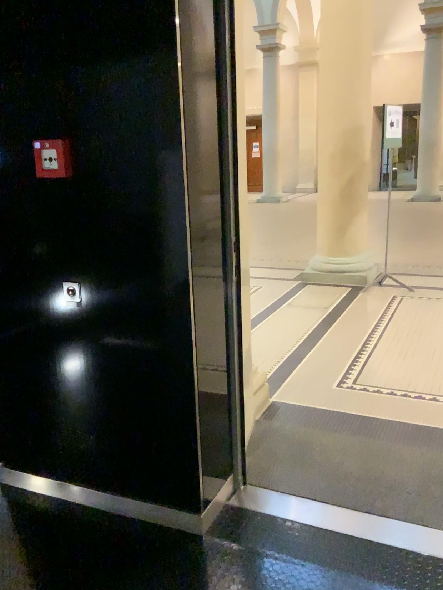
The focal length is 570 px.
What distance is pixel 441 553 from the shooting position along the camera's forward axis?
2.10m

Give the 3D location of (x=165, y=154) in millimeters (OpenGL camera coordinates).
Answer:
(-188, 472, -1907)

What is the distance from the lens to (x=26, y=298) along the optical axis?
2331mm

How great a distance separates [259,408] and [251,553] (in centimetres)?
121

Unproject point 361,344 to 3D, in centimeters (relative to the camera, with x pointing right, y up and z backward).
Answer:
(106, -38, -432)

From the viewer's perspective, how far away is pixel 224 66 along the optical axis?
2.09m

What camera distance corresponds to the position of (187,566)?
2082 mm

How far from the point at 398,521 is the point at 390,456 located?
0.50 metres

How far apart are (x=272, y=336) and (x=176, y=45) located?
3.04 metres

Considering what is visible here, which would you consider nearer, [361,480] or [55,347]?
[55,347]

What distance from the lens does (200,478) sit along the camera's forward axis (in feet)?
7.62

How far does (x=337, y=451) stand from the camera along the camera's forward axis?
2.82m

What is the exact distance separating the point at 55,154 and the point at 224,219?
2.20ft

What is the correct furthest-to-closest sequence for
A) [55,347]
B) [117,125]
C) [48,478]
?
[48,478] → [55,347] → [117,125]

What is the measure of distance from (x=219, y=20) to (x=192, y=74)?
0.97 ft

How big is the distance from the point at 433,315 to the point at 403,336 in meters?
0.63

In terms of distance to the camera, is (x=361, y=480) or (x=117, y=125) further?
(x=361, y=480)

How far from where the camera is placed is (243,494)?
8.11 ft

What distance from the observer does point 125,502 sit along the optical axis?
2.37 metres

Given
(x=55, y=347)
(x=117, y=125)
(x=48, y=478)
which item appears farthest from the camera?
(x=48, y=478)

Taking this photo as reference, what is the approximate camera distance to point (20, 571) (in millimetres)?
2098

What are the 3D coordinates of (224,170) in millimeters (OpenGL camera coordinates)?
(12, 477, -2180)
